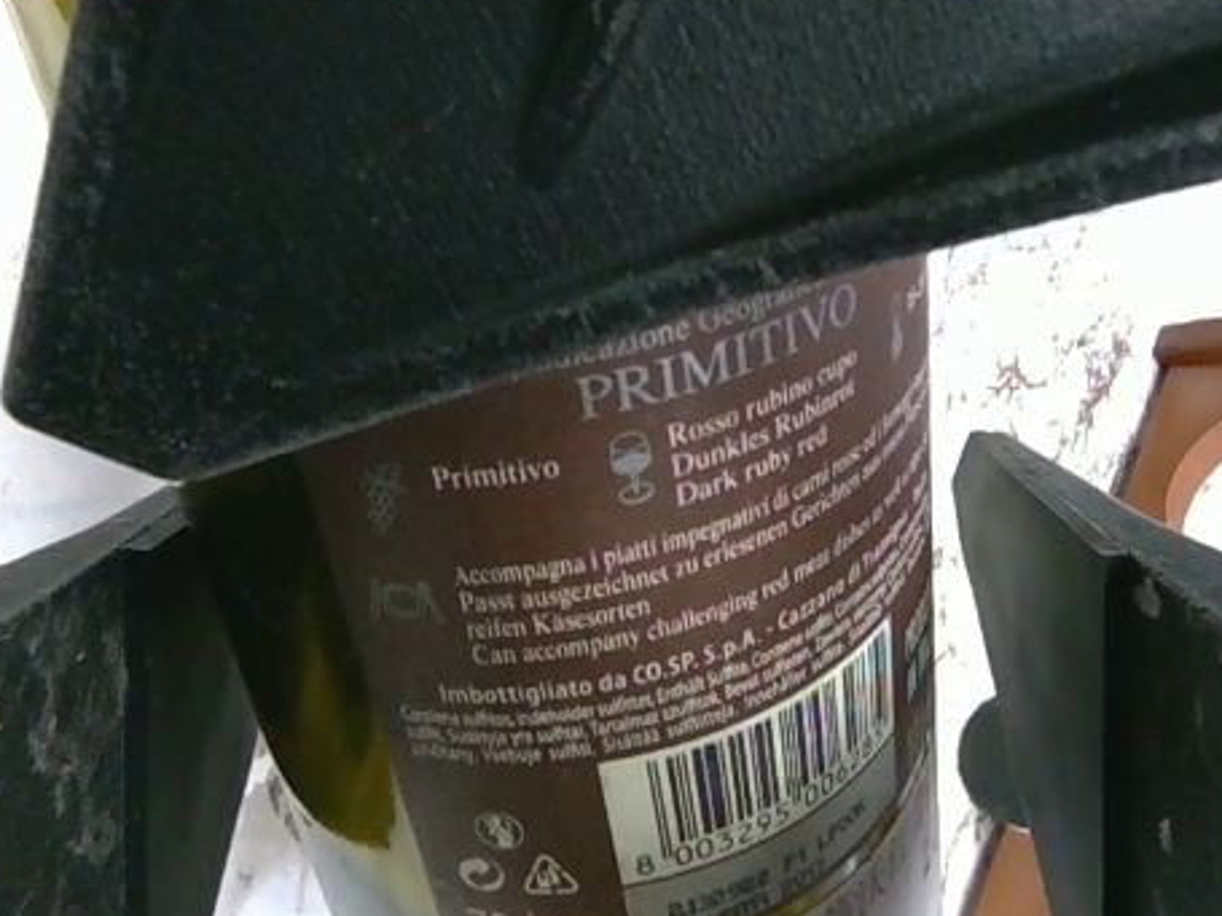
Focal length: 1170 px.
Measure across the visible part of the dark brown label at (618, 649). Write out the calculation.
True size ≈ 4.8 cm
Edge pixels: (387, 719), (927, 557)
Size in the image = √((927 − 387)² + (719 − 557)²) = 564 px
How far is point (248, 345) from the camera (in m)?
0.07
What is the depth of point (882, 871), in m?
0.11
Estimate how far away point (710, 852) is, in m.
0.10
